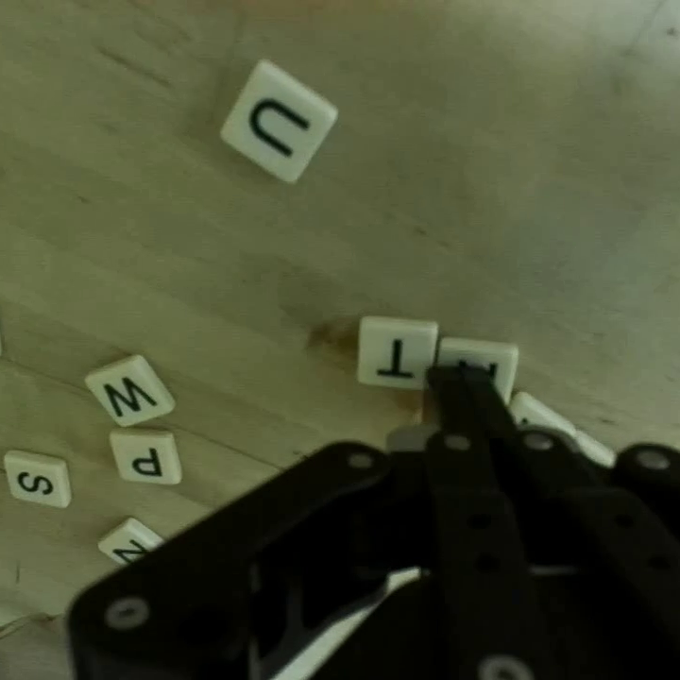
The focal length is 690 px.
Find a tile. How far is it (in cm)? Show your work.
Location: (279, 124)
Edge pixels: (239, 96), (317, 149)
Size in pixels = √((317 − 239)² + (149 − 96)²) = 94 px
True size ≈ 1.9 cm
Distance = focal length × true size ÷ size in pixels = 690 × 1.9 ÷ 94 = 13.9 cm
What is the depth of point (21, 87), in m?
0.151
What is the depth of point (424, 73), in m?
0.136
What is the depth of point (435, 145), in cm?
14.4
